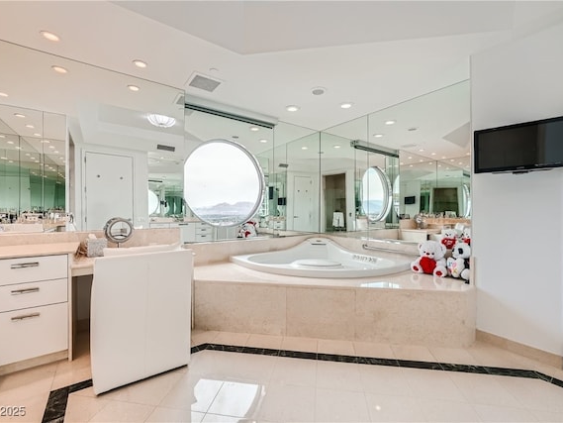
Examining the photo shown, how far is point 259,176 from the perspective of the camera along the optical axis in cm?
417

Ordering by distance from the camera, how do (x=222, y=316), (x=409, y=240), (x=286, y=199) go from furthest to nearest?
(x=286, y=199) → (x=409, y=240) → (x=222, y=316)

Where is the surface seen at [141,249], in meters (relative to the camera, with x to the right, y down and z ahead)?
(-1.12, 0.30, 2.14)

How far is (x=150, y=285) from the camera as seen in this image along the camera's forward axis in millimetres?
1800

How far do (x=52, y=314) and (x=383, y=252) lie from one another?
3.30 m

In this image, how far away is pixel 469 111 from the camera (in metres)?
2.42

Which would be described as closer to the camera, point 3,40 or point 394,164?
point 3,40

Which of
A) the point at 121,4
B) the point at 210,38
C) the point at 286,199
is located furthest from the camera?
the point at 286,199

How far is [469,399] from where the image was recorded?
5.20 ft

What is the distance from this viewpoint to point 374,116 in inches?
139

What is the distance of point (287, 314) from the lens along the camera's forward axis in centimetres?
239

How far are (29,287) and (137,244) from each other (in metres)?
0.98

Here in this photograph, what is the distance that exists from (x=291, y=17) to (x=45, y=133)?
91.6 inches

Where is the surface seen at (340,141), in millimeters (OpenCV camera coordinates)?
(957, -1128, 4217)

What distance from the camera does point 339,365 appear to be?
196 cm

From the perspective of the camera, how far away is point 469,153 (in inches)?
94.9

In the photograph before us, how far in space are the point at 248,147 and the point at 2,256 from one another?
2917mm

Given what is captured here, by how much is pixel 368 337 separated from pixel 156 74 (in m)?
3.12

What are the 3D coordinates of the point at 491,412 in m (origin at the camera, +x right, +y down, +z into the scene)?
(1.20, 1.14, 1.48)

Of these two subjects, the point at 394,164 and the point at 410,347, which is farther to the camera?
the point at 394,164

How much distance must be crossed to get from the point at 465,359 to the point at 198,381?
6.52ft

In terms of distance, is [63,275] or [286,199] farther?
[286,199]

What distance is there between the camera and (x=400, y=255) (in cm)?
319
